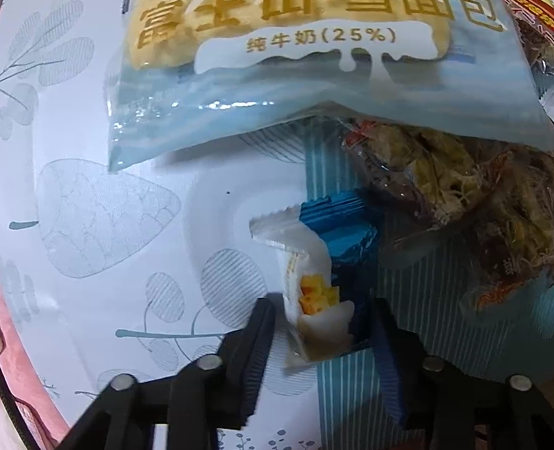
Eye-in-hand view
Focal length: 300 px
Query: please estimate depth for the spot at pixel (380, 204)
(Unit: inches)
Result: 3.8
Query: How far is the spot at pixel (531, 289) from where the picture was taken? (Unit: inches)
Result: 4.6
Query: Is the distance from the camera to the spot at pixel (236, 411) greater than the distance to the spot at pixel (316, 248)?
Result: no
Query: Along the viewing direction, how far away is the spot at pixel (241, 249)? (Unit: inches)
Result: 4.5
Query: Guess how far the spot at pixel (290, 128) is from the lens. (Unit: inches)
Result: 4.1
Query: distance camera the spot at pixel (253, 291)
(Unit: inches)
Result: 4.6
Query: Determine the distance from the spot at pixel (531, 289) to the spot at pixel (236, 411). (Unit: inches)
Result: 6.3
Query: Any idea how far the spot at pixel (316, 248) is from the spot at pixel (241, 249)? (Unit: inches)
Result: 1.3
